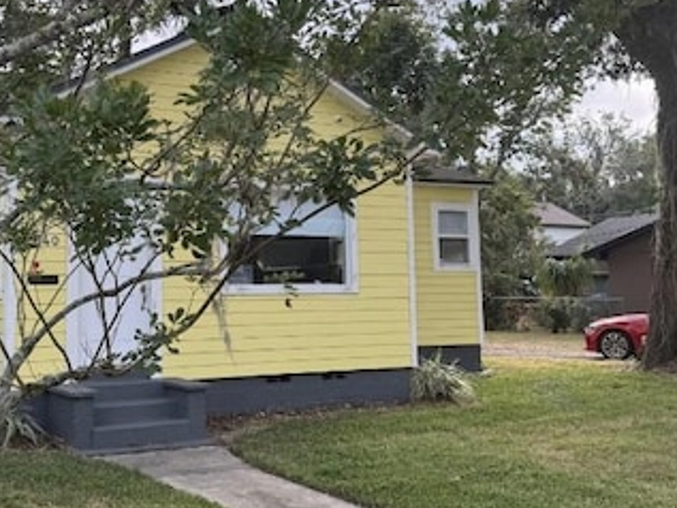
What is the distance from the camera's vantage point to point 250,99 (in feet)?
10.8

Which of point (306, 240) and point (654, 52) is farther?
point (654, 52)

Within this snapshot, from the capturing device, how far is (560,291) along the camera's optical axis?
28.2 meters

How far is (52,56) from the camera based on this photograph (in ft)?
13.8

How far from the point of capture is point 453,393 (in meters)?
11.5

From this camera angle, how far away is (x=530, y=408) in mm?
10906

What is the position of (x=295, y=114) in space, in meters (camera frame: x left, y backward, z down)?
(0.16, -3.53, -0.52)

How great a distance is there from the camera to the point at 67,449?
822 cm

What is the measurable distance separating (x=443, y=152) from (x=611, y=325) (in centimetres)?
1670

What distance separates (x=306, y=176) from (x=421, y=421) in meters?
6.91

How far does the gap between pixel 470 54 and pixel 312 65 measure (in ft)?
1.96

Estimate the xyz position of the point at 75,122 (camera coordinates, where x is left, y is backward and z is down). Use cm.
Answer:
(76, -265, -38)

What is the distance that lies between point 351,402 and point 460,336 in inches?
120

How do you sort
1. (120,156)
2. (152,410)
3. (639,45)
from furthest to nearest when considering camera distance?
(639,45)
(152,410)
(120,156)

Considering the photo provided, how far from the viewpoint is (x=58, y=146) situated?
2602 mm

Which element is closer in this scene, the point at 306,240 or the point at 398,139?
the point at 398,139

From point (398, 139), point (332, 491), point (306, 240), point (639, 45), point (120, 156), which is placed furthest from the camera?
point (639, 45)

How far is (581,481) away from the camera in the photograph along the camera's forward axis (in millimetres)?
7300

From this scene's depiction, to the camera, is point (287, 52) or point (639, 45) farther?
point (639, 45)

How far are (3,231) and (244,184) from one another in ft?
3.19

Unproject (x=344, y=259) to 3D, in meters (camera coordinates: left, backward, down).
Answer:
(-0.06, -11.12, 0.05)

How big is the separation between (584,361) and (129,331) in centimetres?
1046

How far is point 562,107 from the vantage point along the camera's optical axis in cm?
402
